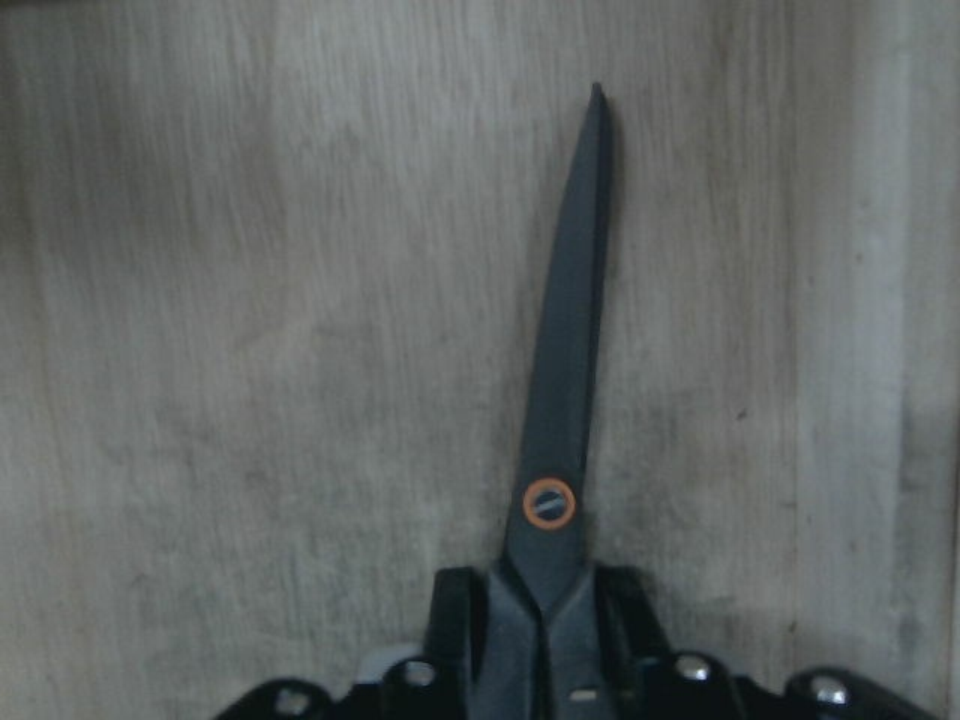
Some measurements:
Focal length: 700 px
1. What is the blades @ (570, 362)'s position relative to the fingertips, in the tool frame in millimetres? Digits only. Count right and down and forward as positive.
(5, -60, -17)
